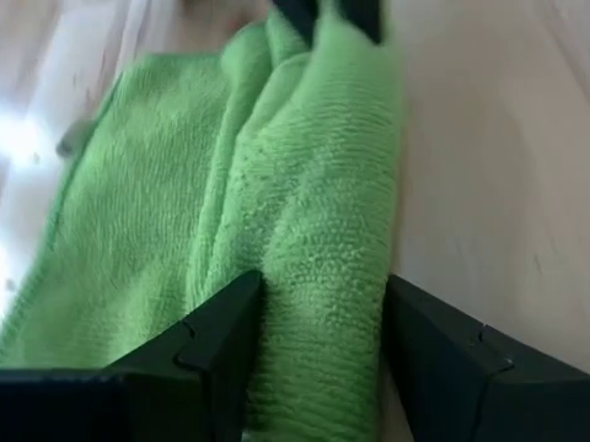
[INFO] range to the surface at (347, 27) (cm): 12.7
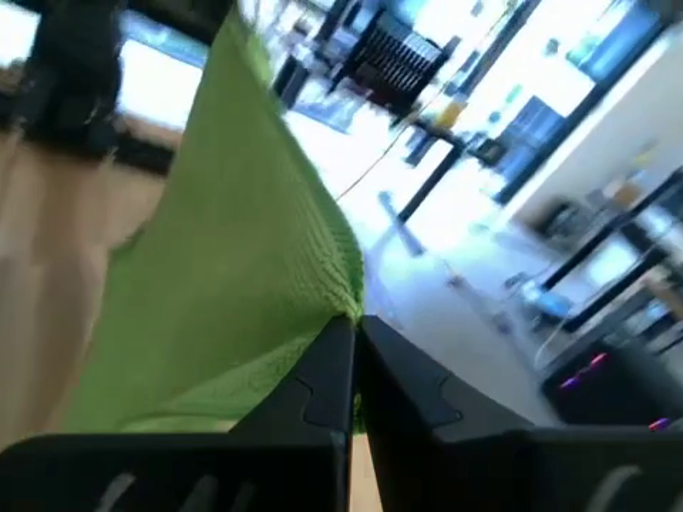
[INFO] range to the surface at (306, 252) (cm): 12.1
